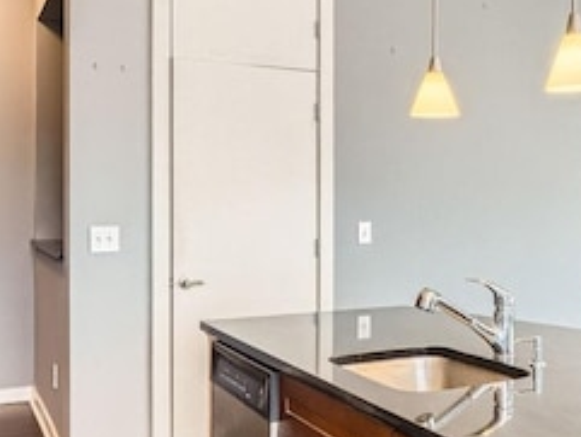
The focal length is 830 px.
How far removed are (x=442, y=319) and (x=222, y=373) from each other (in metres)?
0.76

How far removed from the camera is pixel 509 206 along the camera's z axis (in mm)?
4969

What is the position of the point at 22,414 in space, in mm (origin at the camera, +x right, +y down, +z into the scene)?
(-1556, 1186, 5485)

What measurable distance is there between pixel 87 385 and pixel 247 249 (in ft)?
3.14

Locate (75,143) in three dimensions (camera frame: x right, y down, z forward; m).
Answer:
(-0.93, -0.34, 4.10)

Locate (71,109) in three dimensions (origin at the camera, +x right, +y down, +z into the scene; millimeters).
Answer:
(-953, -491, 4097)

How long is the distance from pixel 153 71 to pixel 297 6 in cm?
83

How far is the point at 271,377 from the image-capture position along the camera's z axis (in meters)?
2.23

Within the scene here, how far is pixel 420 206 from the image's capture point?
186 inches

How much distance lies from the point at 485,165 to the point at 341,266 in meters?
1.13

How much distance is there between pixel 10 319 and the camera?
5822 millimetres

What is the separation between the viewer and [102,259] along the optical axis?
413 centimetres

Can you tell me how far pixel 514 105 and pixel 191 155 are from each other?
2018 millimetres

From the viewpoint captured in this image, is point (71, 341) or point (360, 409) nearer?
point (360, 409)

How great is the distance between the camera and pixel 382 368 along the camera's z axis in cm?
226

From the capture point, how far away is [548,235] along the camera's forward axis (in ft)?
16.7

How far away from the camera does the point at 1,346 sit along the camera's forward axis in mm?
5799

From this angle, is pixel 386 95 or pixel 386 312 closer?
pixel 386 312

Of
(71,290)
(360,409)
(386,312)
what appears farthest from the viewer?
(71,290)

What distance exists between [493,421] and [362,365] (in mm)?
771

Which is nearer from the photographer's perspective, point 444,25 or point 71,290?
point 71,290

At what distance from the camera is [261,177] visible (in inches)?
173

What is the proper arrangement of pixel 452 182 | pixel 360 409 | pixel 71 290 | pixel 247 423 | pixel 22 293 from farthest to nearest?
pixel 22 293, pixel 452 182, pixel 71 290, pixel 247 423, pixel 360 409
